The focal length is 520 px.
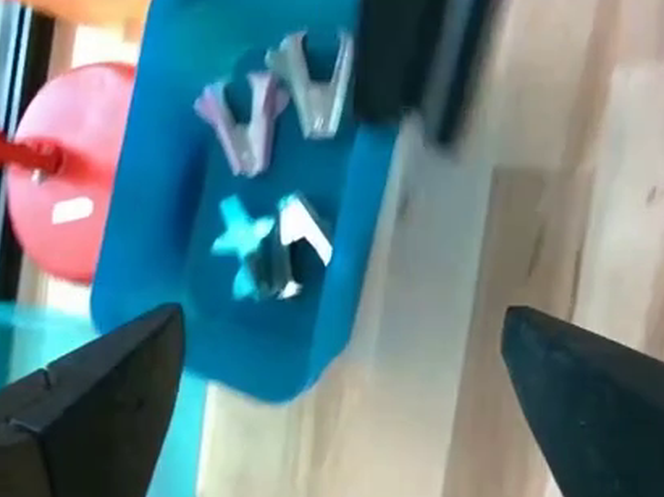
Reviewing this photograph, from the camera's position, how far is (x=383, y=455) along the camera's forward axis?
0.881ft

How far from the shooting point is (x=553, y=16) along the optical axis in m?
0.251

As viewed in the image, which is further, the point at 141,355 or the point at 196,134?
the point at 196,134

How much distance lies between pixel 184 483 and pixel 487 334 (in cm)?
19.3

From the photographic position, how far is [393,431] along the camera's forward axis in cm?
26.7

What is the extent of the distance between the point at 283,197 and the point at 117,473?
0.228 m

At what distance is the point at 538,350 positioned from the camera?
95 millimetres

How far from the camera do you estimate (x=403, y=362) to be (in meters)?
0.267

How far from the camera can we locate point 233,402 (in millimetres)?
302

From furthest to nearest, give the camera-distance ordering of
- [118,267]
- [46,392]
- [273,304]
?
[273,304]
[118,267]
[46,392]

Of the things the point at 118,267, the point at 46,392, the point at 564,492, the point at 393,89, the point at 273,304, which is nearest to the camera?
the point at 46,392

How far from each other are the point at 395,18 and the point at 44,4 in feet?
0.982

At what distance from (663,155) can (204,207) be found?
23.4 cm

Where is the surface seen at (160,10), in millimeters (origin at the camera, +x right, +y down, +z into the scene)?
(-86, -119, 255)

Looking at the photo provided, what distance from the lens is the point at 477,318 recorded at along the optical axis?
256 mm

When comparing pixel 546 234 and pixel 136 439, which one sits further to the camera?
pixel 546 234

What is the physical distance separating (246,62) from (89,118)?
10.7 cm

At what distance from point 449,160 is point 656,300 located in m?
0.109

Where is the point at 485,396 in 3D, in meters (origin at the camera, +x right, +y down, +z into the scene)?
(0.072, 0.070, 0.252)

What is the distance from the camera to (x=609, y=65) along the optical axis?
24.1cm

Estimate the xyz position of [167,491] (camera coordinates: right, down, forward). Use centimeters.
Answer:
(-9.4, 13.9, 29.2)

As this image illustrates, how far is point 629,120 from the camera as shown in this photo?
23.7 cm

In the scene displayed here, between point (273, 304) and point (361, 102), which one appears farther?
point (273, 304)
